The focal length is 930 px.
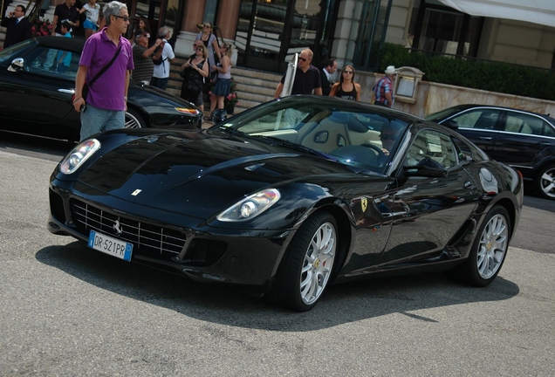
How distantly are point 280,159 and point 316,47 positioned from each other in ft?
64.2

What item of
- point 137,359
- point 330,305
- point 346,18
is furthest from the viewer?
point 346,18

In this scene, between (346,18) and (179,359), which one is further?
(346,18)

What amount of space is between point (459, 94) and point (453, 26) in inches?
215

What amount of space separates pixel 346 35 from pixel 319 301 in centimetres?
1979

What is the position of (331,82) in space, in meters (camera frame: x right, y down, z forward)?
(1.02, -2.02, 17.75)

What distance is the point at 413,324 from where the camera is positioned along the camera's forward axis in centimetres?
607

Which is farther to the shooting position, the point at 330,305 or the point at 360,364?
the point at 330,305

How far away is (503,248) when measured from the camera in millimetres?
7988

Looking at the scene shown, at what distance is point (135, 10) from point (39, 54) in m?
14.5

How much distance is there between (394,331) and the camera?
19.0ft

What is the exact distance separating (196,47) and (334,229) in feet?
39.9

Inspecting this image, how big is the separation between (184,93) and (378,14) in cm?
857

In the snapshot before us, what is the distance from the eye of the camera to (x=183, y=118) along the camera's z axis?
12266 mm

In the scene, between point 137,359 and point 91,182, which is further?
point 91,182

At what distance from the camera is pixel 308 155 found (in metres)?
6.53

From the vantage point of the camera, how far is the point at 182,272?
208 inches

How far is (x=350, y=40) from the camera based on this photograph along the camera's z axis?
25.3m

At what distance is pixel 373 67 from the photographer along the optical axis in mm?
23969

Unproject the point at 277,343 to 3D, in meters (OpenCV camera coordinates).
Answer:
(0.00, 0.83, 4.98)

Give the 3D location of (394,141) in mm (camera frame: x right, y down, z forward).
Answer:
(856, -340, 6785)

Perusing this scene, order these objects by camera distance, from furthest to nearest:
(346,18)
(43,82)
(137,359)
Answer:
(346,18) → (43,82) → (137,359)

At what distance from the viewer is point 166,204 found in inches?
213
